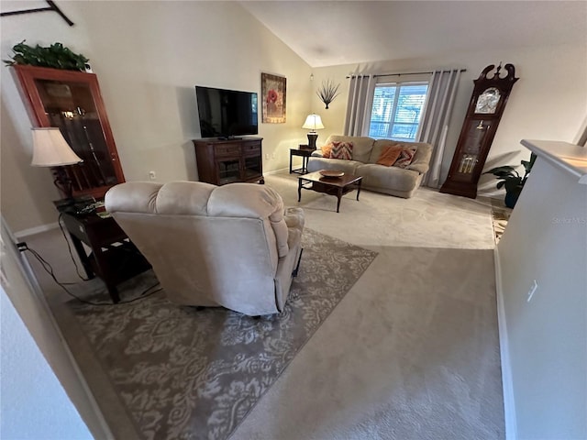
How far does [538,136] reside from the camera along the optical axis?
3668 mm

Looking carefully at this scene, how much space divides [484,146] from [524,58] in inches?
49.7

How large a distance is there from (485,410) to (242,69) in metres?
5.00

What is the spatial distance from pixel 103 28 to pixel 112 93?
655 millimetres

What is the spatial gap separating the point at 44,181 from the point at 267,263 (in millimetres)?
2961

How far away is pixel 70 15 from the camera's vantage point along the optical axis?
2455mm

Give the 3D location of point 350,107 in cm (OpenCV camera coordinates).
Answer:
(125, -244, 518)

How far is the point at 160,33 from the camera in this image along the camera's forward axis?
3100 mm

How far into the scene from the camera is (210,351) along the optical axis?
1368 mm

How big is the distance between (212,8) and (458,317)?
15.7 ft

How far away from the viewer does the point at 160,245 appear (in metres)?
1.30

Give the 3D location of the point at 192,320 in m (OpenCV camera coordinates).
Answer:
(-0.67, 0.66, 1.57)

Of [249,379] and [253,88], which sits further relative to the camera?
[253,88]

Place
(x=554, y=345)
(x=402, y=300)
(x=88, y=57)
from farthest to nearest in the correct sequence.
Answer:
(x=88, y=57) → (x=402, y=300) → (x=554, y=345)

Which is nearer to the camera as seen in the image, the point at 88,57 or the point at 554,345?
the point at 554,345

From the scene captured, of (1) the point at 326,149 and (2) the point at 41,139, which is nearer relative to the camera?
(2) the point at 41,139

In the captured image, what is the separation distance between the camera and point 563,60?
10.8 ft

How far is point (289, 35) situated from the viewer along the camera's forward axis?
4.42 m

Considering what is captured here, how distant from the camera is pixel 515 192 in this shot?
141 inches

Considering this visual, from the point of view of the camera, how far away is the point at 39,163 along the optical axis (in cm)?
156

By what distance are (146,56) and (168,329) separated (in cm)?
338

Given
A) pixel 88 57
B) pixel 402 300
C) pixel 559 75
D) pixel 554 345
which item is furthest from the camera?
pixel 559 75

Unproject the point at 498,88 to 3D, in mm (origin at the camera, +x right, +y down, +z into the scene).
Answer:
(3101, -1991, 3604)
